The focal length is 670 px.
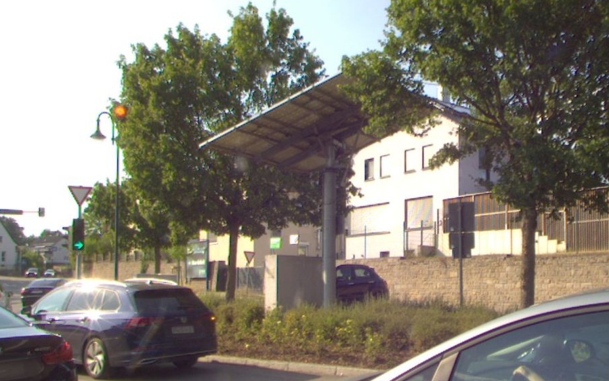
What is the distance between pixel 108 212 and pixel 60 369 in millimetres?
24774

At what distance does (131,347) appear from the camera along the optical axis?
9.83 meters

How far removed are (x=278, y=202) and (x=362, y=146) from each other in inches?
164

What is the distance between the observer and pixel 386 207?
41.1 m

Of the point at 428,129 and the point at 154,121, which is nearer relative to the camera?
the point at 428,129

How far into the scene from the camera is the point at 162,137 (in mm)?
16332

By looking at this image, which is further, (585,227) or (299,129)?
(585,227)

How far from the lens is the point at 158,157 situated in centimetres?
1660

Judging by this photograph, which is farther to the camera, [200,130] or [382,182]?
[382,182]

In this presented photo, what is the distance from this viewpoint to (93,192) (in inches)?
1003

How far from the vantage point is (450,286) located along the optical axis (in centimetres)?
2931

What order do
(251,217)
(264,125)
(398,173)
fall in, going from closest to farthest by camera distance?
(264,125), (251,217), (398,173)

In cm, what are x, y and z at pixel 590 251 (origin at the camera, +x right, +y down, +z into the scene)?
(1172, 235, 2602)

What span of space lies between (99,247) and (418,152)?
161 ft

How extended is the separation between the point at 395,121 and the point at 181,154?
718 cm

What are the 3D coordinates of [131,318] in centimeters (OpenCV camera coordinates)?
(-247, 179, 990)

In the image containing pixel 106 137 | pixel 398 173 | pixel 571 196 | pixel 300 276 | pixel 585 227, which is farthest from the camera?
pixel 398 173

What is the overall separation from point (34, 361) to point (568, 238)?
82.2ft

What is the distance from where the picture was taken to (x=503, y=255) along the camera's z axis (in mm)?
27070

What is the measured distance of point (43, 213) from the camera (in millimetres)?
55246

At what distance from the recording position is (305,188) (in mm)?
18496

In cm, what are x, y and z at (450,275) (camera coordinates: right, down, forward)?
(661, 369, 2948)

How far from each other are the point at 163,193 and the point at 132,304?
6.92 m
